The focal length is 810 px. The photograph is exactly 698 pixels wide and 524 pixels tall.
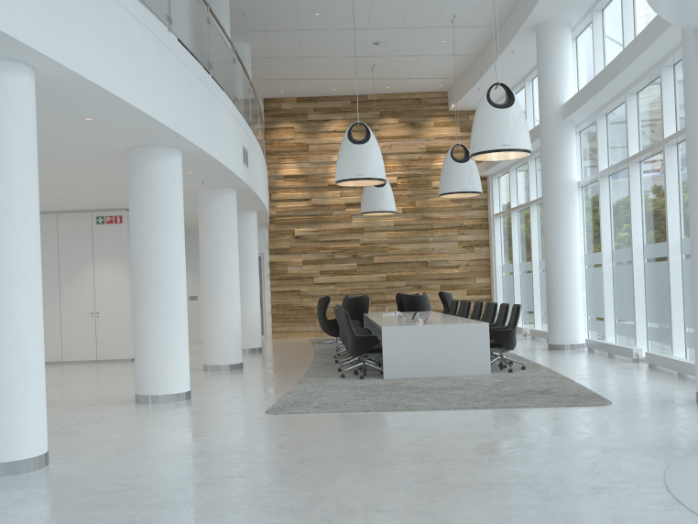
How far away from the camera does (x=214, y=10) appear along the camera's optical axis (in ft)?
45.3

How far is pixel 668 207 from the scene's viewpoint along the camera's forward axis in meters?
11.2

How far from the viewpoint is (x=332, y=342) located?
1953cm

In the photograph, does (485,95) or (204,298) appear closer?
(485,95)

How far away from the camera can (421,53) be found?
62.3 ft

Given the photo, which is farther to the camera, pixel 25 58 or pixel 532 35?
pixel 532 35

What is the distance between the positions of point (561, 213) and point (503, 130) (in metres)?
4.45

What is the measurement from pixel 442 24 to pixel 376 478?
43.6 ft

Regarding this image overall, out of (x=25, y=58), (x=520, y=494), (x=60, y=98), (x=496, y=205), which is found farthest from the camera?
(x=496, y=205)

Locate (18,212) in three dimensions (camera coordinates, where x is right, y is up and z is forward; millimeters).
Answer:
(-2476, 366, 6138)

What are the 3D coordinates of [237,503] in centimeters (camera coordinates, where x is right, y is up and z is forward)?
(-68, -147, 492)

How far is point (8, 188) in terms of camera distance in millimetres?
6090

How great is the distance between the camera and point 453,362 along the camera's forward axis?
1126cm

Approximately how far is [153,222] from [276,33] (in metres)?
8.56

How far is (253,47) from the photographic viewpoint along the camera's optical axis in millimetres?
18054

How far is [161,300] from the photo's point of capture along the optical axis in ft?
32.1

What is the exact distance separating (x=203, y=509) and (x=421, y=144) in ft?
61.4

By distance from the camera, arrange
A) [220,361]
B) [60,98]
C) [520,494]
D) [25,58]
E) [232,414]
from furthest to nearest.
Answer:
[220,361] > [232,414] > [60,98] > [25,58] > [520,494]

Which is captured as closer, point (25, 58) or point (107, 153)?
point (25, 58)

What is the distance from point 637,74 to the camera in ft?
39.4

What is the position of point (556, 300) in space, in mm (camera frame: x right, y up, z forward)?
(3884, -730, 15134)

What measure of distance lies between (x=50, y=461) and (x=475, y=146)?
7.18 m

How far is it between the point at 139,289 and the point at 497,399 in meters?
4.43
